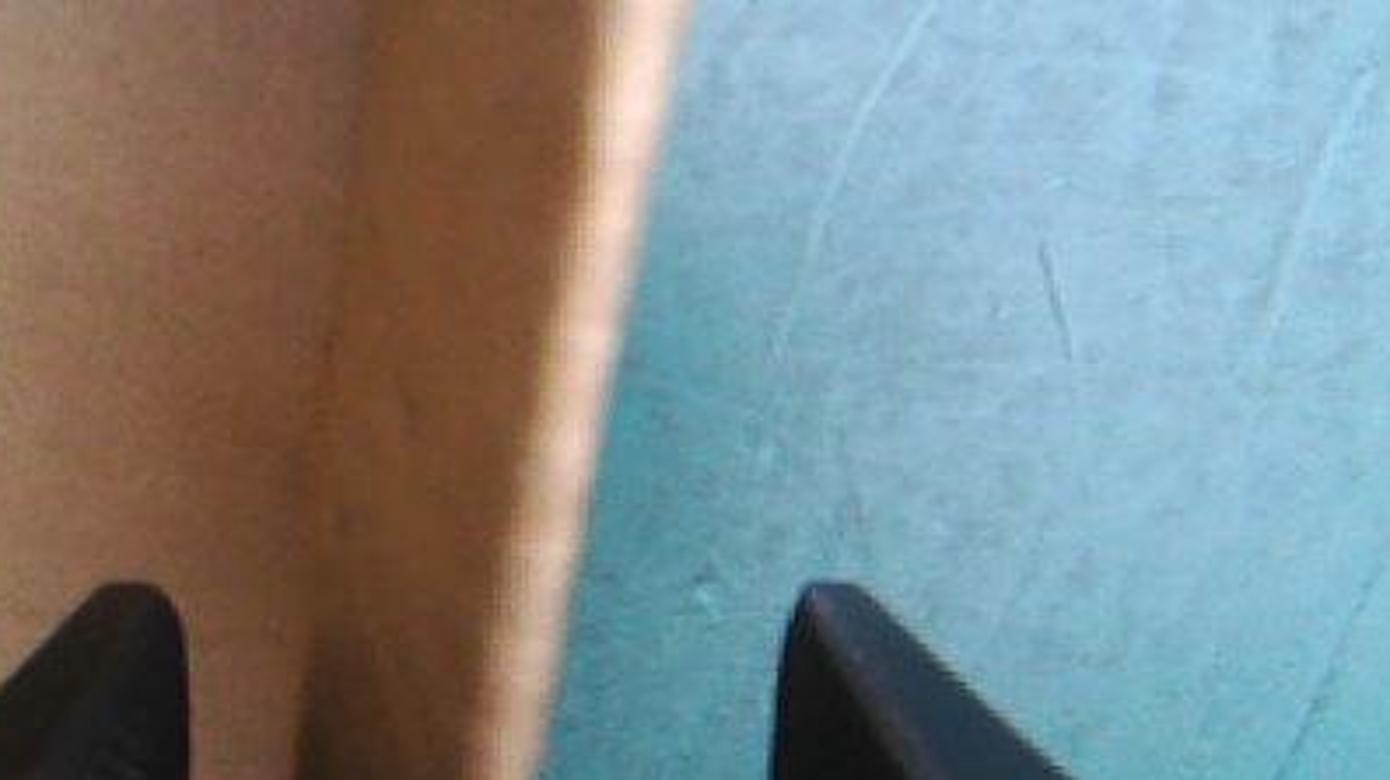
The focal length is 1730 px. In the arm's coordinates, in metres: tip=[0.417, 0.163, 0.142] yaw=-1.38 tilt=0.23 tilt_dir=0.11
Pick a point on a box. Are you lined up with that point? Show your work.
Box: at (8, 1)
Spot straight below the gripper: (453, 490)
Gap right in the image ≈ -0.044 m
Gap up in the image ≈ 0.049 m
Image right, in the arm's axes = (cos(yaw), sin(yaw)) = (cos(-1.38), sin(-1.38)) = (0.190, -0.982)
Image up, in the arm's axes = (-sin(yaw), cos(yaw)) = (0.982, 0.190)
Move = gap right × image right + gap up × image up = -0.044 × (0.190, -0.982) + 0.049 × (0.982, 0.190) = (0.040, 0.053) m
New position = tip + move = (0.417, 0.163) + (0.040, 0.053) = (0.457, 0.216) m
Distance to move = √(0.040² + 0.053²) = 0.066 m
Lined up (within 0.02 m)? 0.066 ≥ 0.02, so no
